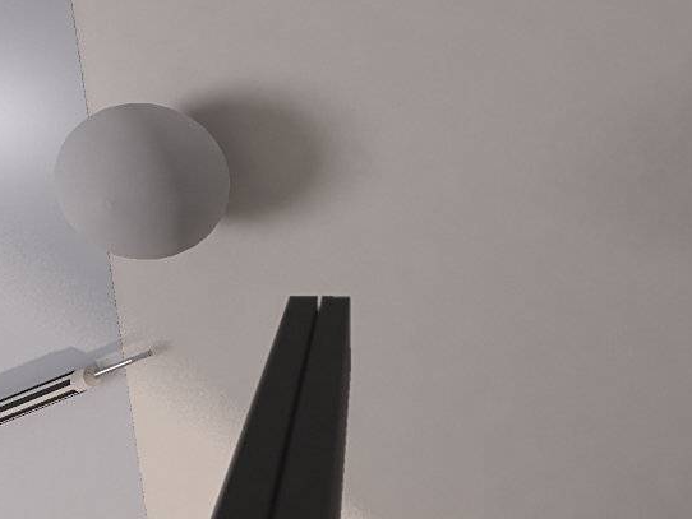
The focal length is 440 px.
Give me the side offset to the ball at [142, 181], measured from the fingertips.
0.061 metres left.
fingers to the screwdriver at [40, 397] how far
About 0.205 metres.
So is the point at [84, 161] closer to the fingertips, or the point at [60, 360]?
The point at [84, 161].
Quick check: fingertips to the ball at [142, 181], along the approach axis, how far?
About 0.054 metres.
